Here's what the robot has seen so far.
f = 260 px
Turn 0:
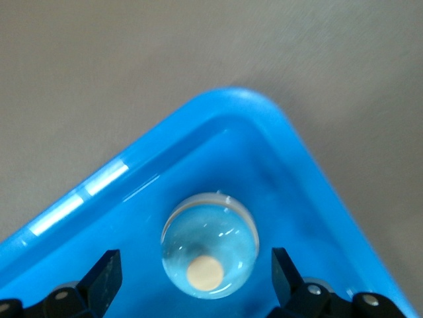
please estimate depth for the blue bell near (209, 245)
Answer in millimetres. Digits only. 138
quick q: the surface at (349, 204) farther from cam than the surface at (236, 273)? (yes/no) Yes.
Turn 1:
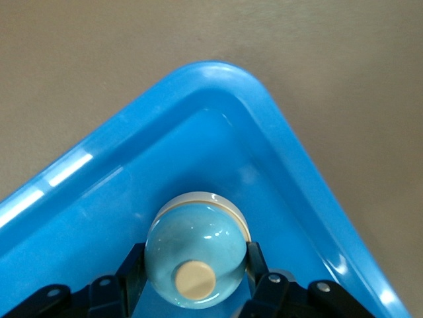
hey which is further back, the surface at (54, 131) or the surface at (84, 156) surface at (54, 131)
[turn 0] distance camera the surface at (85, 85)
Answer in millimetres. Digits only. 174
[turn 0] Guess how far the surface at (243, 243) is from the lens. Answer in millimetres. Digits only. 144
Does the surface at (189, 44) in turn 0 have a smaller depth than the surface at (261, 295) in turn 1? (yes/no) No.
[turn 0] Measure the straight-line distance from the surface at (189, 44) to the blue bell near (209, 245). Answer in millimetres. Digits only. 124
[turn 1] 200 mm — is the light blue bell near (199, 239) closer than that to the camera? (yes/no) Yes.
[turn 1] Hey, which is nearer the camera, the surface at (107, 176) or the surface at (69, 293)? surface at (69, 293)
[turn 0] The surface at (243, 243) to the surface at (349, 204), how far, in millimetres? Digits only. 83
